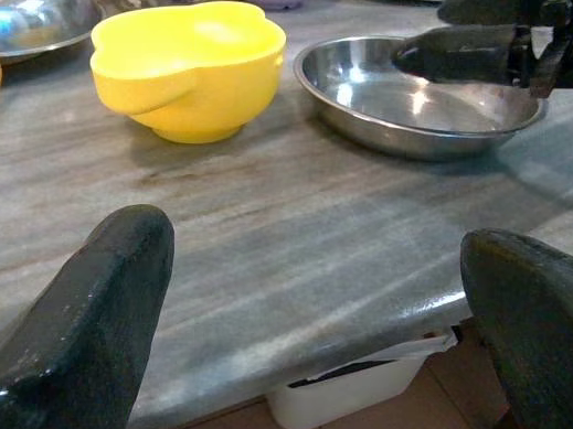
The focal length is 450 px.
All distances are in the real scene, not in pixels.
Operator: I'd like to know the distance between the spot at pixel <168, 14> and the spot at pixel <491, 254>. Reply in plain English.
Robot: Measured in 3D, the distance from the spot at pixel <168, 14> to the spot at pixel <491, 254> is 27 centimetres.
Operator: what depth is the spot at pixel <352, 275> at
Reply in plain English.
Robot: The spot at pixel <352, 275> lies at roughly 18 centimetres from the camera.
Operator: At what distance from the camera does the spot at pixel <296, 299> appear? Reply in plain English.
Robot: Looking through the camera, the spot at pixel <296, 299> is about 17 centimetres away.
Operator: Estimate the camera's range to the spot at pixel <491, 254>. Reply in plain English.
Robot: Seen from the camera, the spot at pixel <491, 254> lies at a depth of 9 centimetres.
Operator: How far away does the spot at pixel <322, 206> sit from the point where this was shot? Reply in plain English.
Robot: The distance between the lens and the spot at pixel <322, 206> is 22 centimetres.
